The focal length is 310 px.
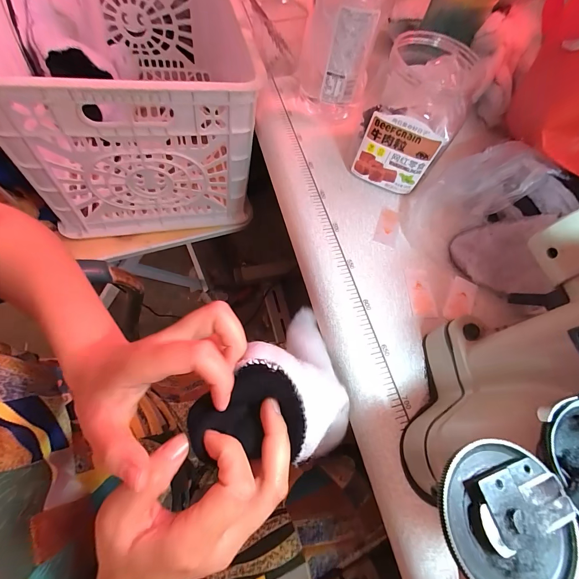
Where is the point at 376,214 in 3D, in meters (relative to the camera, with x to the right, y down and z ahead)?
(0.107, -0.092, 0.379)

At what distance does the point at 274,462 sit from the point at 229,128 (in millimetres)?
407

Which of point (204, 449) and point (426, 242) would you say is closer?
point (204, 449)

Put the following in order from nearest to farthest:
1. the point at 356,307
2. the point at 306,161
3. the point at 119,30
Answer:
the point at 356,307
the point at 306,161
the point at 119,30

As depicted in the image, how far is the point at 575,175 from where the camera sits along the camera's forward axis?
309 millimetres

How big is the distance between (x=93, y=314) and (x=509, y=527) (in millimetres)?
305

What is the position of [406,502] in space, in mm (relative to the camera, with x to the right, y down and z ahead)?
(97, 177, 257)

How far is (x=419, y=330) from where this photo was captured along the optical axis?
322 mm

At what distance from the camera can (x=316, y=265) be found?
348 mm

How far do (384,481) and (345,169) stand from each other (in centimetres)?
35.3

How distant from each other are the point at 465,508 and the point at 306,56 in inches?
21.45

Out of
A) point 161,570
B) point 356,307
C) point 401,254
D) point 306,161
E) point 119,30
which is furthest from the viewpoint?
point 119,30

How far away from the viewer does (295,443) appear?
19.1 cm

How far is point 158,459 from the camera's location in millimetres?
175

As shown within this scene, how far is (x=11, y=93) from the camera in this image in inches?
12.65

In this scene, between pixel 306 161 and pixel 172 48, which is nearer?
pixel 306 161

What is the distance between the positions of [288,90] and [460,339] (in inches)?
17.21

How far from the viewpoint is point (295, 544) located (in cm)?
35.6

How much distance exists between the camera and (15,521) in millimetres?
210

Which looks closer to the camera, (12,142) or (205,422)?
(205,422)

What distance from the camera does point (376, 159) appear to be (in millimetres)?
365

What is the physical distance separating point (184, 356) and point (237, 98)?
33.9 cm

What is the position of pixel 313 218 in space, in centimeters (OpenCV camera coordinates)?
(2.9, -8.5, 36.8)
